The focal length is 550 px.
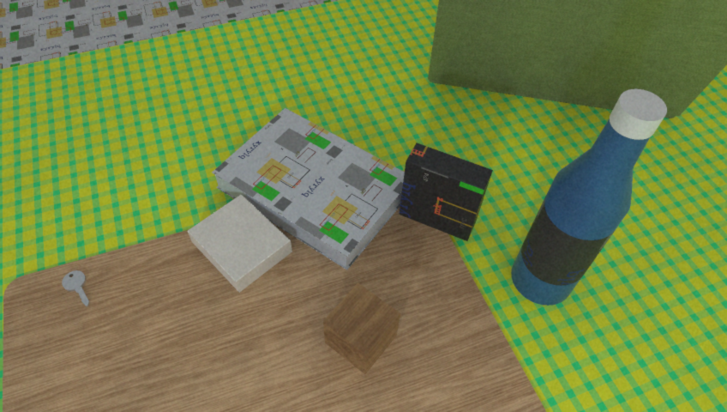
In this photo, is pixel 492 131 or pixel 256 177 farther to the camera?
pixel 492 131

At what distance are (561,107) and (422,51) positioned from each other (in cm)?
19.9

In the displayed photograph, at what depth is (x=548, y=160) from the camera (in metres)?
0.634

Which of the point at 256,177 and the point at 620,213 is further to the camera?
the point at 256,177

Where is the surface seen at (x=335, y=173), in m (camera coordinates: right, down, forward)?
(-0.029, -0.034, 0.578)

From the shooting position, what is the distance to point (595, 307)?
52.4 cm

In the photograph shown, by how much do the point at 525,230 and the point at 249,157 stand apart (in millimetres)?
302

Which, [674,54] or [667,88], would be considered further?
[667,88]

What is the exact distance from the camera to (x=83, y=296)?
514 millimetres

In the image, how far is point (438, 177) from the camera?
1.665 ft

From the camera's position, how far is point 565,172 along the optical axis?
0.424 m

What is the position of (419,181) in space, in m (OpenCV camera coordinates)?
(0.054, -0.023, 0.524)

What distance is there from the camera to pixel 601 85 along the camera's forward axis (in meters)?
0.648

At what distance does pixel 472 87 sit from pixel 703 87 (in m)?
0.258

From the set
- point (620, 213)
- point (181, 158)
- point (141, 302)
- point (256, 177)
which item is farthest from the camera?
point (181, 158)

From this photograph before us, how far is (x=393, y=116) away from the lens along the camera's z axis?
671 mm

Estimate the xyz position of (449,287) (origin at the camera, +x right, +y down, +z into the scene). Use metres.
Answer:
(0.083, 0.079, 0.531)

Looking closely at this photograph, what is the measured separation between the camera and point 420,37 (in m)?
0.764

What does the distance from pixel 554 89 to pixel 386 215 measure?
11.00 inches

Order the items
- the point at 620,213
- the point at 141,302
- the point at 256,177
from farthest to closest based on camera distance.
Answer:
the point at 256,177
the point at 141,302
the point at 620,213

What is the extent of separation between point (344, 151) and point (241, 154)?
111mm

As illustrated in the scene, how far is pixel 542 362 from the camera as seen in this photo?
0.491m

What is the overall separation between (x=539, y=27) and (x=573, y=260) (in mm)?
267
